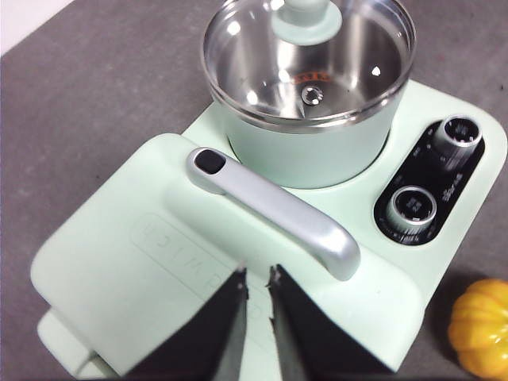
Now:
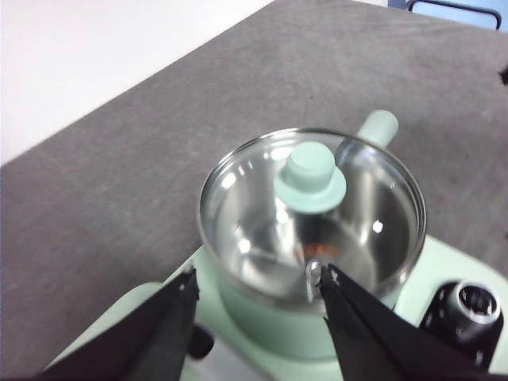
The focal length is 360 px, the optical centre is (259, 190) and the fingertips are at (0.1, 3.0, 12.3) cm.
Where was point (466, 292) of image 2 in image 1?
[451, 124]
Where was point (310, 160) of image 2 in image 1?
out of view
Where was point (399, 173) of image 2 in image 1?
[386, 5]
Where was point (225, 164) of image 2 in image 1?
[228, 10]
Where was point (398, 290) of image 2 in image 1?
[382, 117]
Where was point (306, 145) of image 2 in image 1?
out of view
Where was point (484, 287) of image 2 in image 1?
[469, 119]
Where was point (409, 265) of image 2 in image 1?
[394, 88]
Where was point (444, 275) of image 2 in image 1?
[435, 116]
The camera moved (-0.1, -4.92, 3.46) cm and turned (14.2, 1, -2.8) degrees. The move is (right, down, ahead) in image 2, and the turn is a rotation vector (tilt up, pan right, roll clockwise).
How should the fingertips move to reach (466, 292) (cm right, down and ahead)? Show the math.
Match in image 1: (451, 124)
Lens distortion: small
Without the rotation = (451, 124) rotated by (-14.2, -1, 2.8) degrees = (442, 223)
Shift in y = 223 - 292 = -69 px
Pixels from centre = 223 - 190 = 33 px
Depth = (focal length * move down - pixels from centre * move ahead) / shift = (360 * (-4.92) - 33 * 3.46) / (-69) = (-1771.2 - 114.18) / (-69) = -1885.38 / (-69) = 27.3 cm
Right of the camera ~ 15.6 cm
Down from the camera ~ 7.6 cm
From the fingertips = (right, down, depth) - fingertips = (15.6, 7.6, 27.3) - (0.1, 3.0, 12.3) = (15.5, 4.6, 15.0) cm
Would the fingertips close on that exact spot? no
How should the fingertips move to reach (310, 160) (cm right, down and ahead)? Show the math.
Match in image 1: out of view, so can't triangulate
Depth ~ 22.7 cm
Right of the camera = (x - centre x) * depth / focal length = (310 - 259) * 22.7 / 360 = 3.2 cm
Down from the camera = (y - centre y) * depth / focal length = (160 - 190) * 22.7 / 360 = -1.9 cm
From the fingertips = (right, down, depth) - fingertips = (3.2, -1.9, 22.7) - (0.1, 3.0, 12.3) = (3.1, -4.9, 10.4) cm
Would the fingertips close on that exact spot? no
